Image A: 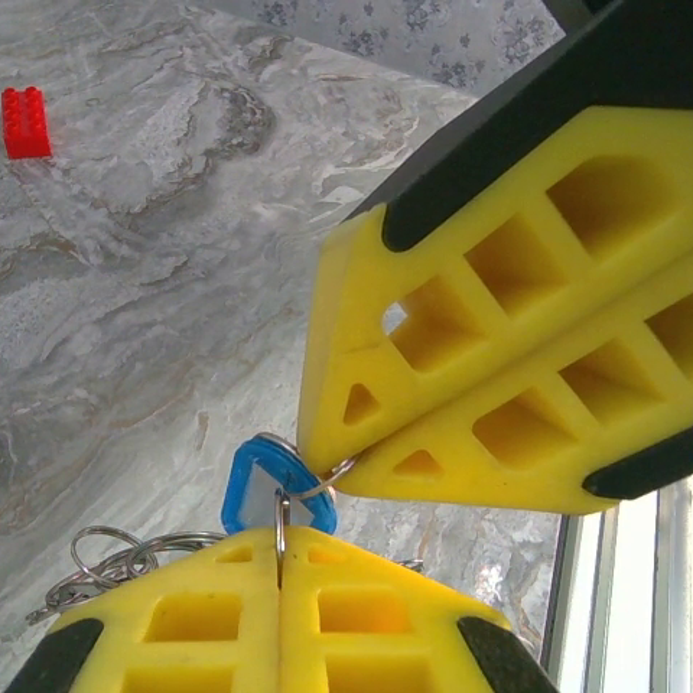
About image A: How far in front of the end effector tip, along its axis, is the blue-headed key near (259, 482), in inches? 0.5 inches
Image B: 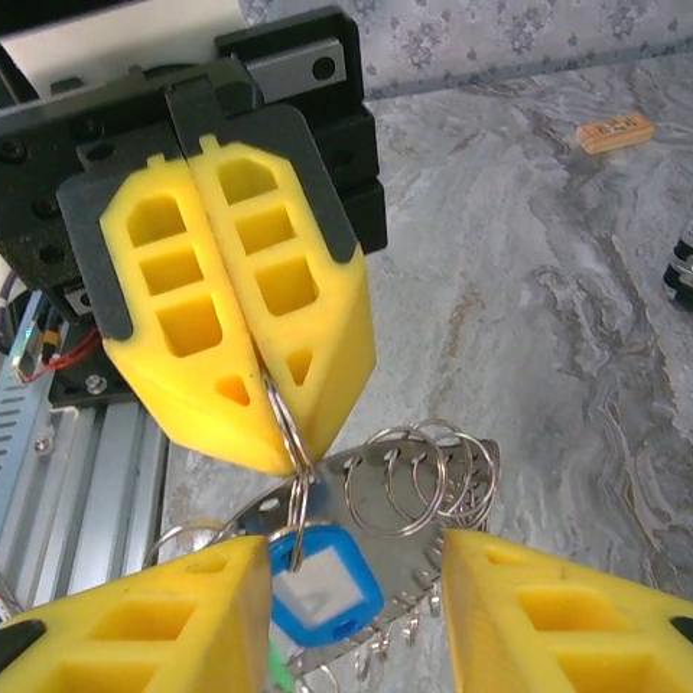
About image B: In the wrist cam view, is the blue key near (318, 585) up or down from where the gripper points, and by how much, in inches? Down 0.6 inches
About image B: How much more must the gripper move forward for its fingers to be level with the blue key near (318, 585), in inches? 0.3 inches
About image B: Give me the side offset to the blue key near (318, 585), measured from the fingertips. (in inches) Left 0.3 inches
